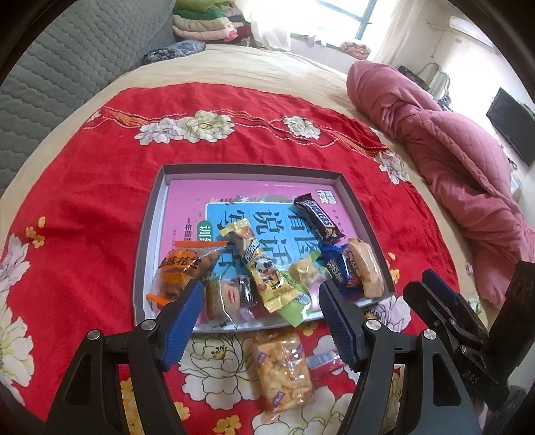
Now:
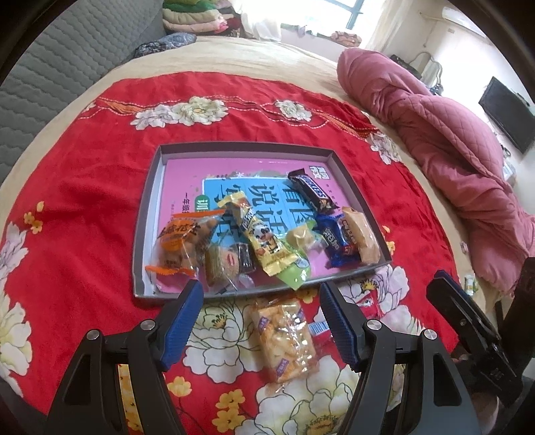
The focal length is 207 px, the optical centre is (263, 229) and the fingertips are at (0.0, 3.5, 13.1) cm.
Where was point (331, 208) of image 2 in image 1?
[337, 236]
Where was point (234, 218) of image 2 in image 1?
[237, 248]
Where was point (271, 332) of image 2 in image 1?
[270, 366]
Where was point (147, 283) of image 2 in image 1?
[148, 311]
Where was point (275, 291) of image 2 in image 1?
[275, 327]
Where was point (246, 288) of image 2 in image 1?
[246, 321]
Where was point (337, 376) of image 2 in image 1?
[332, 406]
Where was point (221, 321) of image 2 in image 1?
[221, 353]
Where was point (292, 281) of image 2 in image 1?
[292, 318]
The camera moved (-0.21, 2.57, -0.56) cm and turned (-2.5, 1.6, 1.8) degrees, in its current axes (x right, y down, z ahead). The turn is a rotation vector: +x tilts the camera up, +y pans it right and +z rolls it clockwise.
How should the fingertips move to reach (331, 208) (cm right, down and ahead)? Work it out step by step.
Match in image 1: (337, 236)
Lens distortion: too large to triangulate
Depth by eye ≈ 28.8 cm
Right of the camera ≈ 9.9 cm
Down from the camera ≈ -3.0 cm
From the fingertips = (right, down, depth) − fingertips = (9.9, -3.0, 28.8) − (0.0, 3.5, 13.1) = (9.9, -6.5, 15.7) cm
Between the fingers? no
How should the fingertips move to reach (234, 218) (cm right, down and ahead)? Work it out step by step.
Match in image 1: (237, 248)
Lens distortion: small
With the camera's turn undone = (237, 248) rotated by (2.5, -1.6, -1.8) degrees = (232, 240)
Shift in y = 240 − 218 = 22 px
Pixels from centre = 240 − 229 = 11 px
Depth = (focal length × move down − pixels from centre × move ahead) ÷ shift = (207 × 2.57 − 11 × (-0.56)) ÷ 22 = (531.99 − (-6.16)) ÷ 22 = 538.15 ÷ 22 = 24.5 cm
Right of the camera = (x − centre x) × depth ÷ focal length = (234 − 263) × 24.5 ÷ 207 = -3.4 cm
Down from the camera = (y − centre y) × depth ÷ focal length = (218 − 229) × 24.5 ÷ 207 = -1.3 cm
From the fingertips = (right, down, depth) − fingertips = (-3.4, -1.3, 24.5) − (0.0, 3.5, 13.1) = (-3.4, -4.8, 11.4) cm
Between the fingers? no
